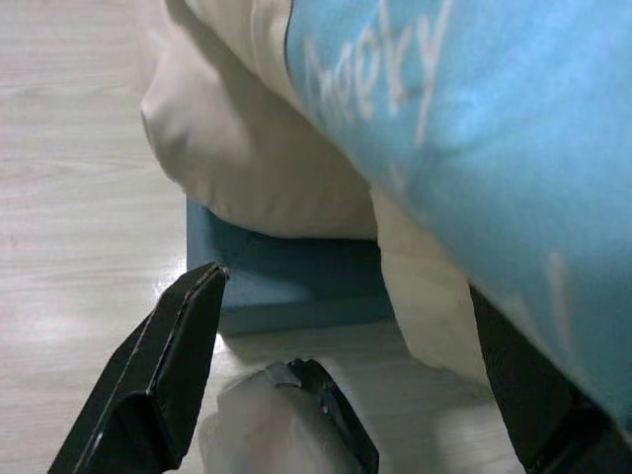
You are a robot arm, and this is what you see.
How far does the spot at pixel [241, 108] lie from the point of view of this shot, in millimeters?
192 millimetres.

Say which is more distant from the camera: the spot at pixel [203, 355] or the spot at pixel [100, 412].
The spot at pixel [203, 355].

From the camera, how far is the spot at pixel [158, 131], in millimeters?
207 millimetres.

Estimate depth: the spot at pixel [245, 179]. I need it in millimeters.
224 millimetres.

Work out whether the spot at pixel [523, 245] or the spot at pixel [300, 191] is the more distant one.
The spot at pixel [300, 191].

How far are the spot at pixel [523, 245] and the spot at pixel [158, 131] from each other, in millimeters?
195 millimetres.

